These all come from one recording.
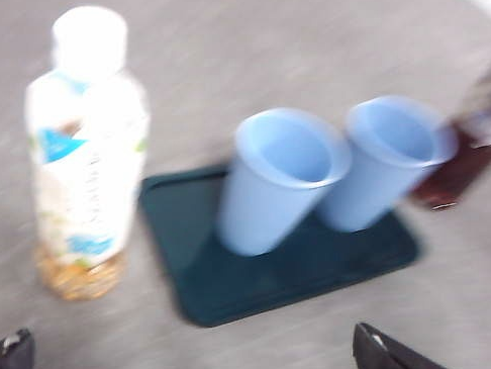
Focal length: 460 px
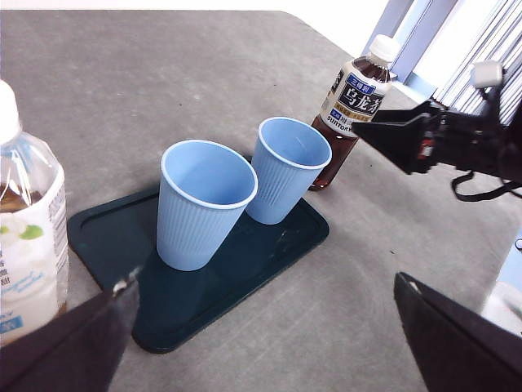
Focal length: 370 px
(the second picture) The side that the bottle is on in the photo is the right.
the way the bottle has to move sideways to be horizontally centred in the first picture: right.
